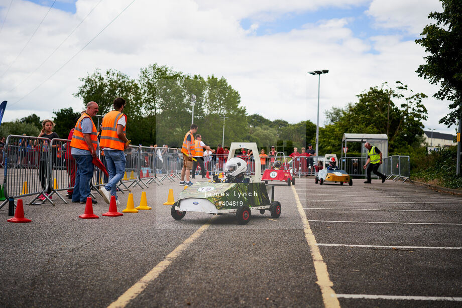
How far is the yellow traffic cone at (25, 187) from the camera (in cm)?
918.0
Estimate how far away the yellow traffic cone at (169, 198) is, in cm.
1040.6
